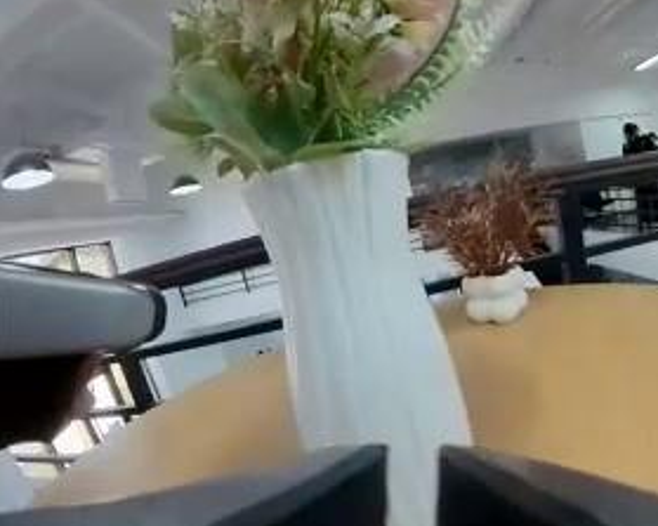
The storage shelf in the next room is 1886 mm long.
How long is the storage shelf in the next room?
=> The storage shelf in the next room is 1886 mm long.
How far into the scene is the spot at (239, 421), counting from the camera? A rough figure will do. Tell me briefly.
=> Approximately 16 in.
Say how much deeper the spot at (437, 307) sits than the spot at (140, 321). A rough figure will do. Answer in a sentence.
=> The spot at (437, 307) is farther by 20 in.
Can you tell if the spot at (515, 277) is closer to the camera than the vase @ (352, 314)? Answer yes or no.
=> no
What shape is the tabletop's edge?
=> Curved, rounded
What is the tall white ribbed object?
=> A vase
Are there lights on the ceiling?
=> Yes, there are lights on the ceiling.
